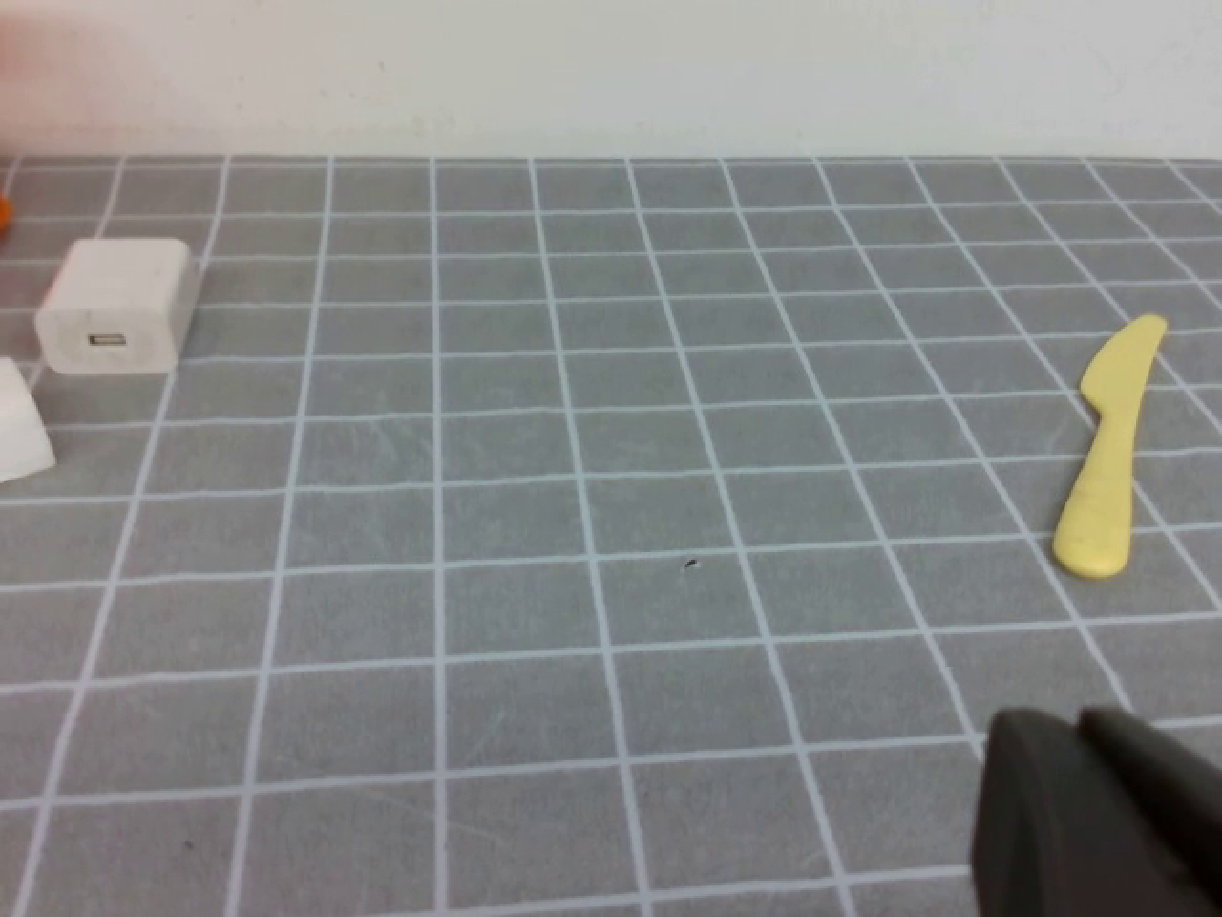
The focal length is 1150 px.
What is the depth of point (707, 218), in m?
0.57
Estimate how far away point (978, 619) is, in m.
0.37
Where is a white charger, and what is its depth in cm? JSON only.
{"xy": [117, 310], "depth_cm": 42.5}
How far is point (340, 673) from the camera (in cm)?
33.7
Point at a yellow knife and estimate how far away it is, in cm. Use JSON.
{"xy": [1093, 535], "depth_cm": 40.1}
